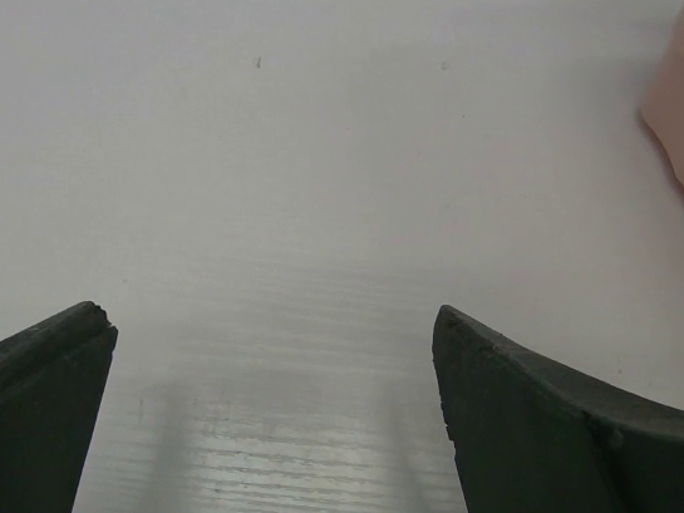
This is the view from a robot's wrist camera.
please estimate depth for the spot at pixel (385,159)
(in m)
0.242
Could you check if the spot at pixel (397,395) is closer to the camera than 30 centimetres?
Yep
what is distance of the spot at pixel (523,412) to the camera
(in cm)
10.0
